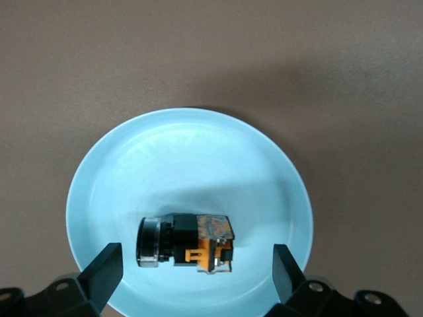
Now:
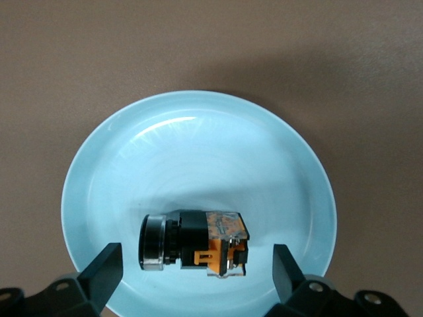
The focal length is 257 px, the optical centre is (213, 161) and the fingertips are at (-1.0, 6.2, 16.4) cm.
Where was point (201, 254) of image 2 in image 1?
[192, 252]
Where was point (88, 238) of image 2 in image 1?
[90, 238]
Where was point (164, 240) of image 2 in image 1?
[159, 240]
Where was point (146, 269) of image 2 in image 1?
[142, 266]
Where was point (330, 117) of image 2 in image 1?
[307, 130]
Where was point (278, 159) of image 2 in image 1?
[261, 168]
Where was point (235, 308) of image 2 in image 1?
[224, 302]
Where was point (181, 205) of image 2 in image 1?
[174, 209]
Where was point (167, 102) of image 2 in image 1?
[162, 117]
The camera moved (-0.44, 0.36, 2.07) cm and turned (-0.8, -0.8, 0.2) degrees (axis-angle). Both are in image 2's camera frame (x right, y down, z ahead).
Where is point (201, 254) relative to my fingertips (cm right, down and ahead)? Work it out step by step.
In image 1: (192, 252)
Lens distortion: small
Corrected for the turn = (192, 252) rotated by (0.8, 0.8, -0.2) degrees = (196, 248)
Disparity in y = 248 - 254 = -6 px, too small to triangulate
Depth by eye ~ 15.5 cm
Right of the camera = (x - centre x) * depth / focal length = (201 - 213) * 15.5 / 257 = -0.7 cm
Down from the camera = (y - centre y) * depth / focal length = (254 - 161) * 15.5 / 257 = 5.6 cm
From the fingertips = (right, down, depth) - fingertips = (-0.7, 5.6, 15.5) - (-1.0, 6.2, 16.4) = (0.3, -0.6, -0.9) cm
Is that point where the fingertips would close? yes
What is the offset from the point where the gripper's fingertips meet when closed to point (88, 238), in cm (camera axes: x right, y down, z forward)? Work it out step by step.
In image 1: (90, 238)
Lens distortion: small
Corrected for the turn = (90, 238) rotated by (0.8, 0.8, -0.2) degrees = (95, 234)
Disparity in x = 95 - 88 = 7 px, too small to triangulate
Depth by eye ~ 18.8 cm
Right of the camera ~ -9.3 cm
Down from the camera ~ 5.7 cm
From the fingertips = (right, down, depth) - fingertips = (-9.3, 5.7, 18.8) - (-1.0, 6.2, 16.4) = (-8.3, -0.5, 2.4) cm
Is that point where the fingertips would close? no
